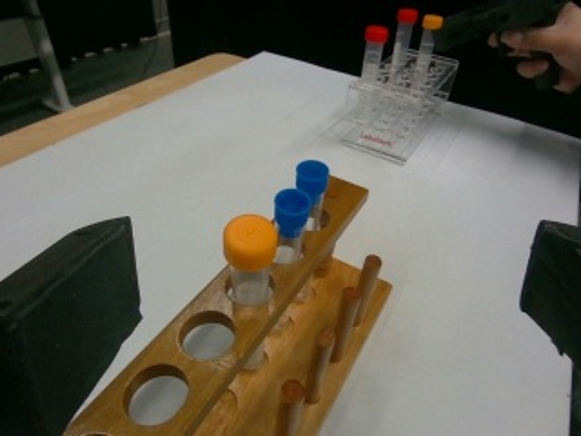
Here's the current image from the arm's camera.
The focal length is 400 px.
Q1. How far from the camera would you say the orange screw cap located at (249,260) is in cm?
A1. 14.8 centimetres

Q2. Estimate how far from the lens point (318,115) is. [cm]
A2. 51.2 centimetres

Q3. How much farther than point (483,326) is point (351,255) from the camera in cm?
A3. 4.5 centimetres

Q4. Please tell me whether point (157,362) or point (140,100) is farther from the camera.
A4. point (140,100)

